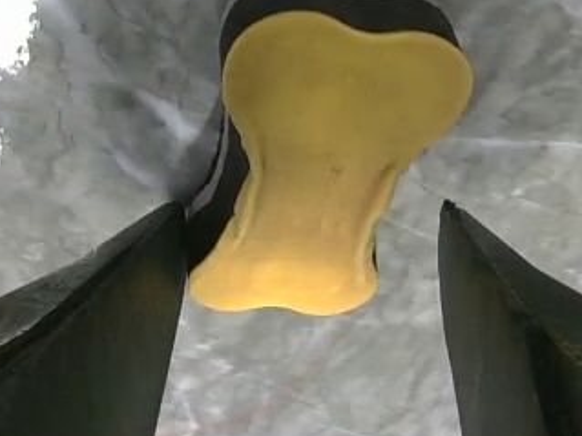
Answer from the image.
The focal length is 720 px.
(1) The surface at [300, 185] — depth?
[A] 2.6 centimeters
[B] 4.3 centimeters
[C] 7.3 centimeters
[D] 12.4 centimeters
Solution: [D]
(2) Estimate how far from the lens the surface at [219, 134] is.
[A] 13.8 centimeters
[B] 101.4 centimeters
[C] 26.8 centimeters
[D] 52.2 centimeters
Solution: [A]
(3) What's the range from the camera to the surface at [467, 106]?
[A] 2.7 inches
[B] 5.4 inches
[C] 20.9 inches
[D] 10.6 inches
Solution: [B]
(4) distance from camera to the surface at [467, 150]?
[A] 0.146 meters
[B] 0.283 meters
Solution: [A]
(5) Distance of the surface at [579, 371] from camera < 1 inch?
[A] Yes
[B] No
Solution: [B]
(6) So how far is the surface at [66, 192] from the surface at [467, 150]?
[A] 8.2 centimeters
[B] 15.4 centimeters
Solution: [A]
